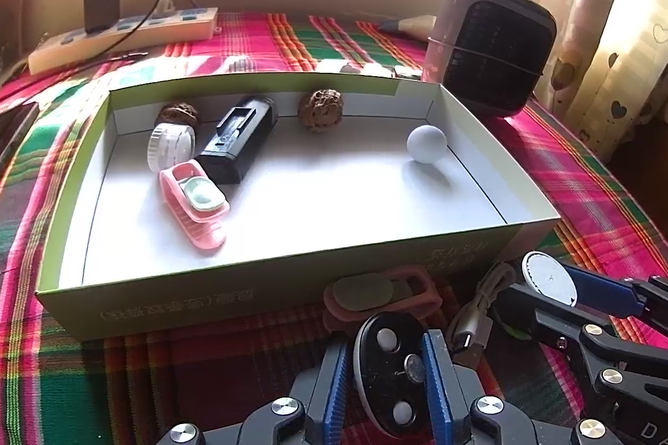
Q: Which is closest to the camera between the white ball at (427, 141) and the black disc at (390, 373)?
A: black disc
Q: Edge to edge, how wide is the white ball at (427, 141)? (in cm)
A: 2.6
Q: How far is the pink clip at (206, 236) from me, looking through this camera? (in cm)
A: 13.7
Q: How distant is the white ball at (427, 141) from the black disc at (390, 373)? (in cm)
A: 15.1
